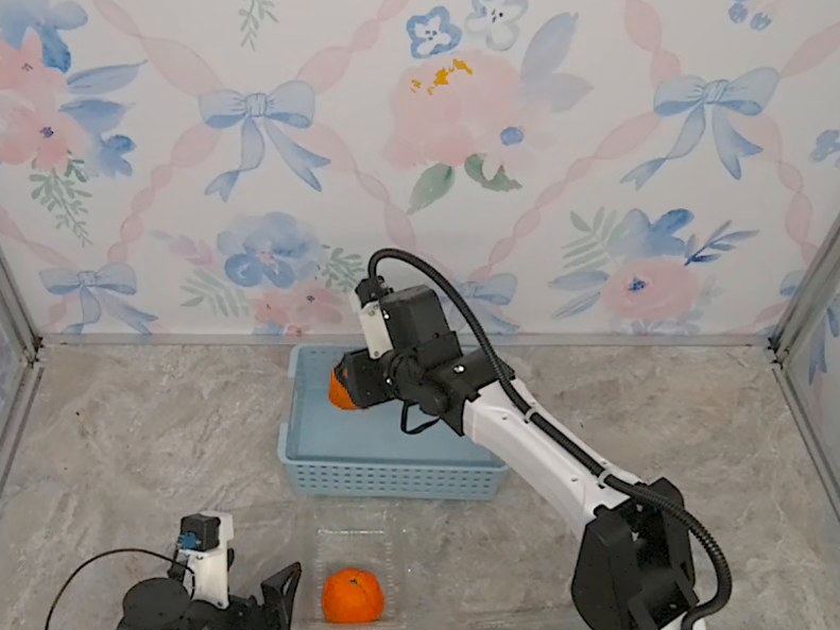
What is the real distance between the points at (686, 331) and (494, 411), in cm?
65.7
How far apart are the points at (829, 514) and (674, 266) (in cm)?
40.3
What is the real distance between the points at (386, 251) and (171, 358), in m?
0.502
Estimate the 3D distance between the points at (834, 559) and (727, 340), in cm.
40.1
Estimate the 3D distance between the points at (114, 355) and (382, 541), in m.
0.519
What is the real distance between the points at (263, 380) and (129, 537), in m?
0.310
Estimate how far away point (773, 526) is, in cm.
102.6
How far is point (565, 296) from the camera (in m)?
1.208
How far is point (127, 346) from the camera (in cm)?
122.8
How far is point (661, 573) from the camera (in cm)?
68.7
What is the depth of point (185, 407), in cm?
115.3
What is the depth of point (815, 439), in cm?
117.6
